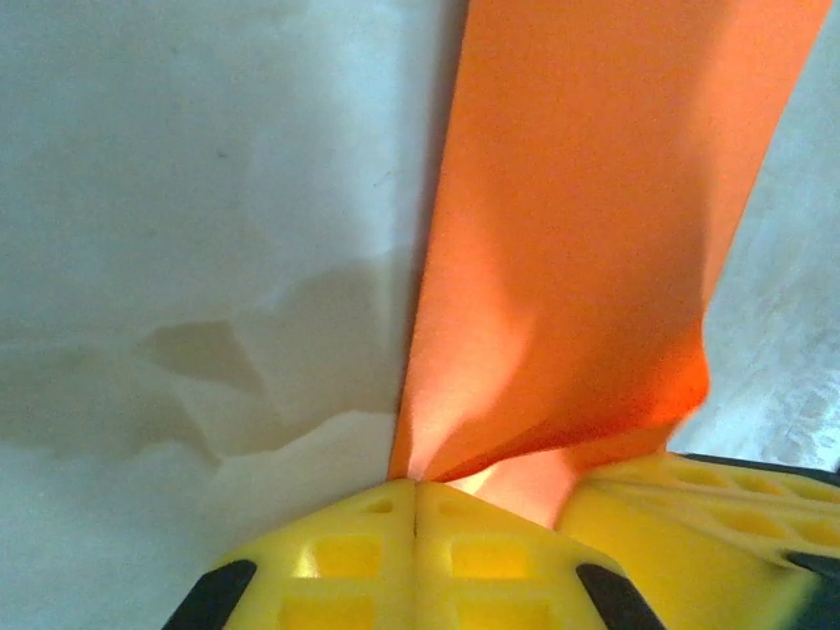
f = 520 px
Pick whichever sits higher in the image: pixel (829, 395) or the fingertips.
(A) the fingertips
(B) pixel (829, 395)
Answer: (B)
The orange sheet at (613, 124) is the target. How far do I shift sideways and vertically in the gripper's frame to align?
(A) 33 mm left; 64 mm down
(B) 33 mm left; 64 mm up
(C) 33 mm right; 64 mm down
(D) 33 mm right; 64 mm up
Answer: (D)
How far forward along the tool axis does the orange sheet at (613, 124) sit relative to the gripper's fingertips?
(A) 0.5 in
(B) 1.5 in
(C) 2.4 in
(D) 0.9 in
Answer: (D)
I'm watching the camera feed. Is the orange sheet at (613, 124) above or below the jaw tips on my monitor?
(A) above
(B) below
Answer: (A)
